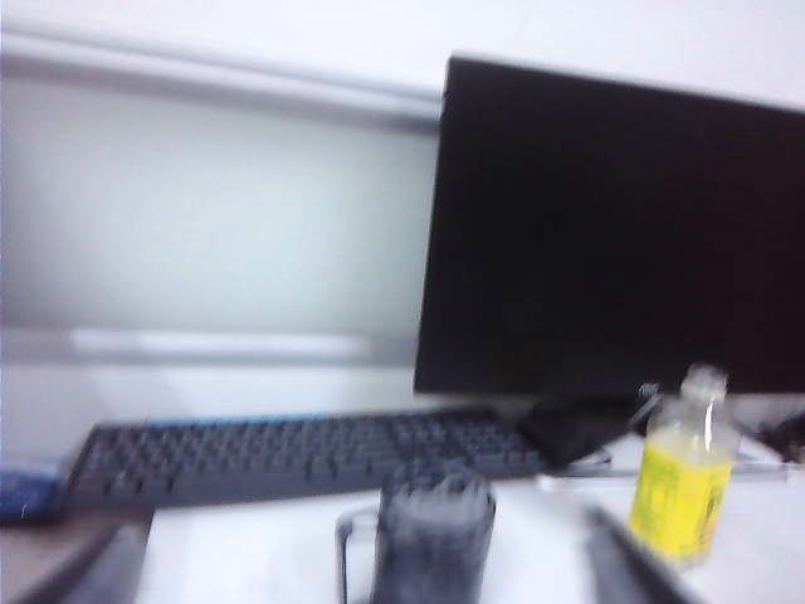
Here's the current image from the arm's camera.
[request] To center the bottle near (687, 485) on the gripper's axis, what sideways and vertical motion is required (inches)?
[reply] It's 8.8 inches right and 10.5 inches down.
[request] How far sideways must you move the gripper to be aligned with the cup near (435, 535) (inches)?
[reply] 0.8 inches right, approximately.
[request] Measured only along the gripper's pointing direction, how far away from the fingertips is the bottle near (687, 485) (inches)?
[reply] Something like 10.4 inches.
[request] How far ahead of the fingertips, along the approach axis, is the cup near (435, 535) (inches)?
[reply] Approx. 6.6 inches.
